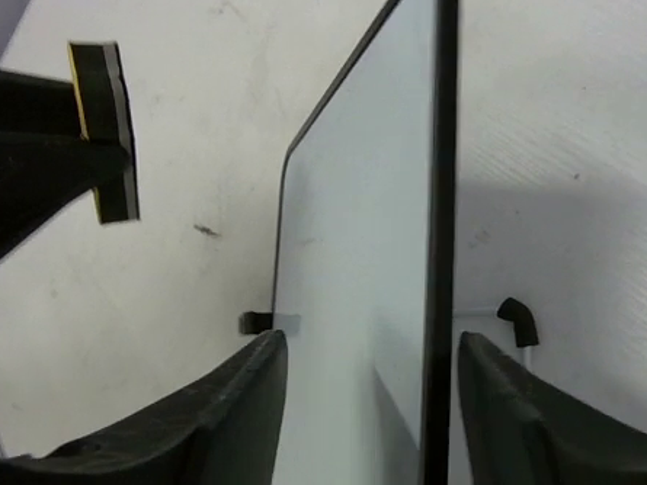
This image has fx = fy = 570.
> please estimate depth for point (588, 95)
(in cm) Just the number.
26.4
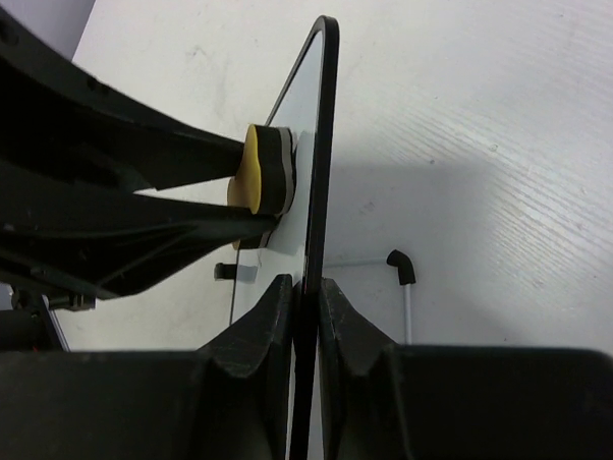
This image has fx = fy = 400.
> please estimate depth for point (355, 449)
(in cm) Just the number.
4.6
